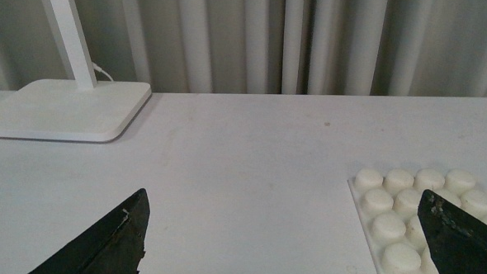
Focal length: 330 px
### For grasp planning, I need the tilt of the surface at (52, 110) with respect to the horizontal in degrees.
~0°

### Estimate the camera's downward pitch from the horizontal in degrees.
~33°

